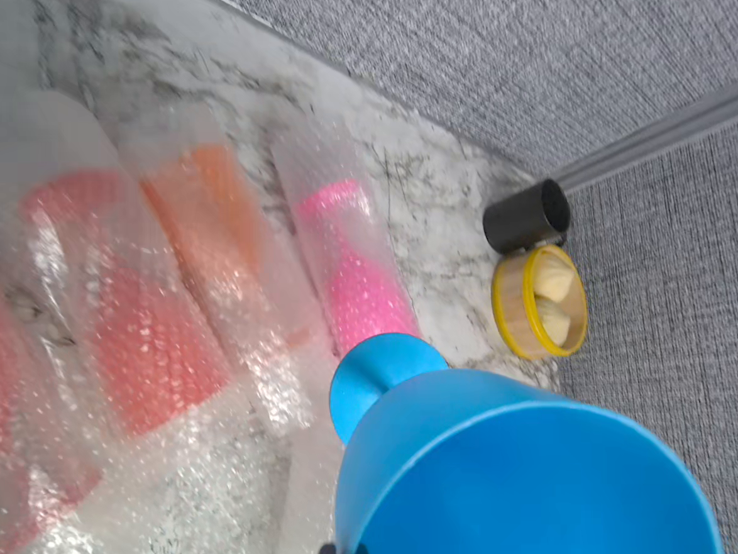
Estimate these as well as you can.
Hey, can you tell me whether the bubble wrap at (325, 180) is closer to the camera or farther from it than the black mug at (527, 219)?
closer
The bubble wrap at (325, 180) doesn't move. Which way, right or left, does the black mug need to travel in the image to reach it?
left
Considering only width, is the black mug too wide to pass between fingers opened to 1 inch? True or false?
true
